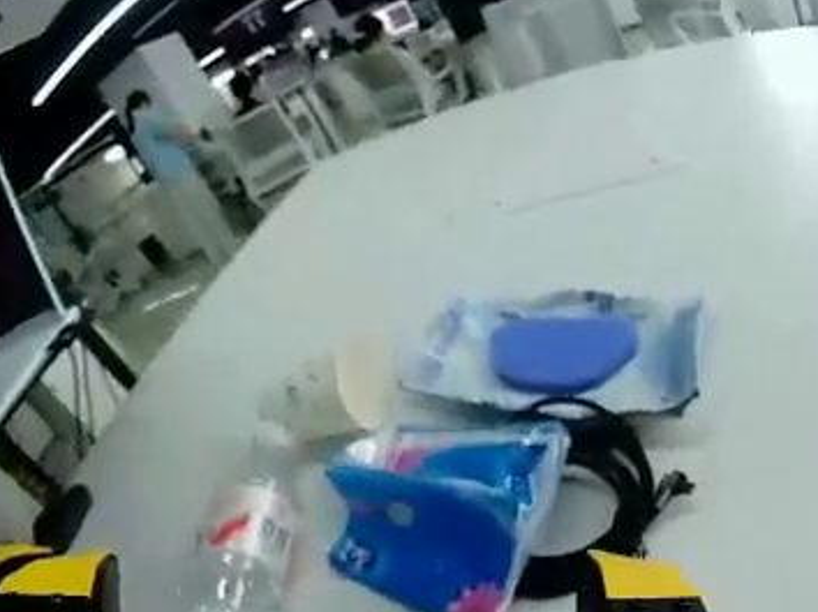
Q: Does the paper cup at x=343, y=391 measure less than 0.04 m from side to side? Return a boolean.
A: false
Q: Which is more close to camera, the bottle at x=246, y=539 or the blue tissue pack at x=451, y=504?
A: the blue tissue pack
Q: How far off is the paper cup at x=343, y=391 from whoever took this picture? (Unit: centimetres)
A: 32.7 cm
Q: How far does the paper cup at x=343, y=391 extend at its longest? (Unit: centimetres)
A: 10.2 cm
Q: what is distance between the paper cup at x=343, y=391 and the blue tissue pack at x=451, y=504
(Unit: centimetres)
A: 12.0 cm
